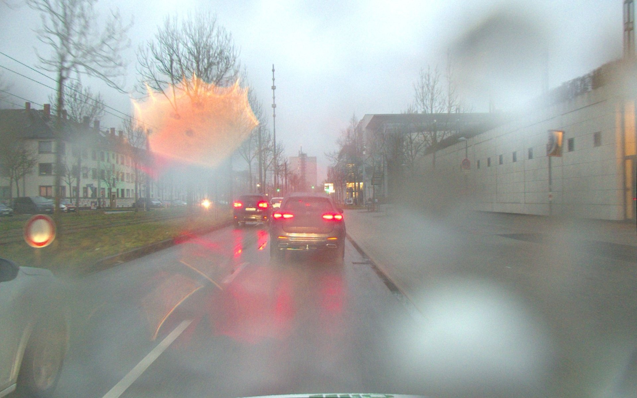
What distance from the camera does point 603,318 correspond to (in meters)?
6.30

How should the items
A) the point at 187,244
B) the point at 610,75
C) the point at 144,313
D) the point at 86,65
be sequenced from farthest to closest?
the point at 610,75 → the point at 187,244 → the point at 86,65 → the point at 144,313

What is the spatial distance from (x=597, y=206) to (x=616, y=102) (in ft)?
14.4

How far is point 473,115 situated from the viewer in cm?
3126

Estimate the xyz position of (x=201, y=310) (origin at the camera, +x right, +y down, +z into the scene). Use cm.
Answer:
(-162, 145, 712)

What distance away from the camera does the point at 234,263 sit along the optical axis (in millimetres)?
11964

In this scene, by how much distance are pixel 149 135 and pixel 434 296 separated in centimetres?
4909

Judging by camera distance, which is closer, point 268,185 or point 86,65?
point 268,185

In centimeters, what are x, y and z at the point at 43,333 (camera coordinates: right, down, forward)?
(-201, 94, 385)

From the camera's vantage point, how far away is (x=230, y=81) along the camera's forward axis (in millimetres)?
24672

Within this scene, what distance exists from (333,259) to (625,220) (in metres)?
15.0

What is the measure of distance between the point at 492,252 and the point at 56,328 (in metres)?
11.1

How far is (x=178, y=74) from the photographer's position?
23.0 metres

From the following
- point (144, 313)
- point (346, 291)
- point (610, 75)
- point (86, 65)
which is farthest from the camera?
point (610, 75)

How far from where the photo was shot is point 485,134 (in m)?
38.4

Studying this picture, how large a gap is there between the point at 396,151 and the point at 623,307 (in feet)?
103

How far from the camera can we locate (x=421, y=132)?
2622 centimetres

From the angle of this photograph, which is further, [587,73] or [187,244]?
[587,73]

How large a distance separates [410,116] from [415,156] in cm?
4504

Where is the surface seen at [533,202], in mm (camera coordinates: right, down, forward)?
(11877, 364, 30248)

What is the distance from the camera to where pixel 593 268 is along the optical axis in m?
9.92

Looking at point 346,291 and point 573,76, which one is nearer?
point 346,291

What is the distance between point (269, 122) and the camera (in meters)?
38.8
